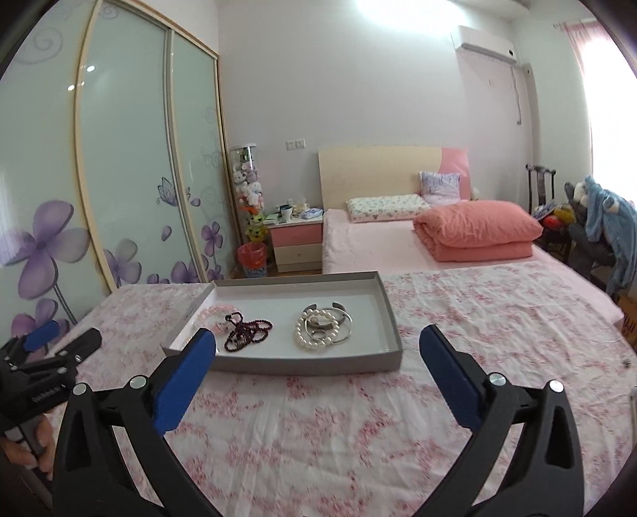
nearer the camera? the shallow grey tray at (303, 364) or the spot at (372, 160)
the shallow grey tray at (303, 364)
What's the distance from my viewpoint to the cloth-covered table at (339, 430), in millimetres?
202 millimetres
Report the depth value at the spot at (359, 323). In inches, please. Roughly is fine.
14 inches
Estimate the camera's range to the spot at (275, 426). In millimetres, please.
211 millimetres
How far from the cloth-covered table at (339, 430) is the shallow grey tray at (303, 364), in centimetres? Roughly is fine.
9 centimetres
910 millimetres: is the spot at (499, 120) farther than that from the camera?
yes
